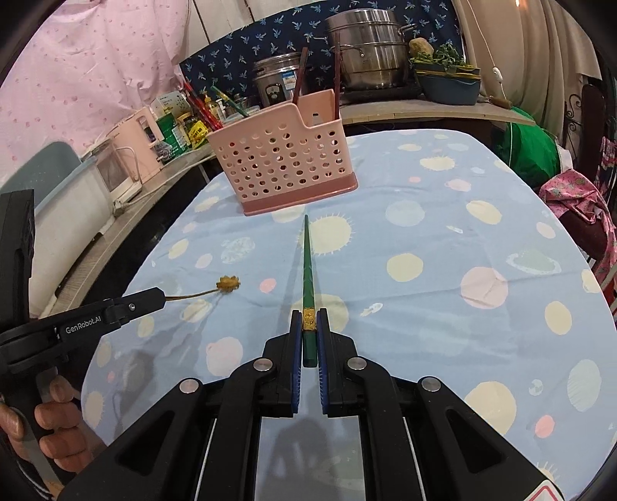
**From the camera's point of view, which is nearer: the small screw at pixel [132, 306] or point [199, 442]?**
point [199, 442]

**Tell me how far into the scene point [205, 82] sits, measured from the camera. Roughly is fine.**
around 964 mm

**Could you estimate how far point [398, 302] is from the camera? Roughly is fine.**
around 191 mm

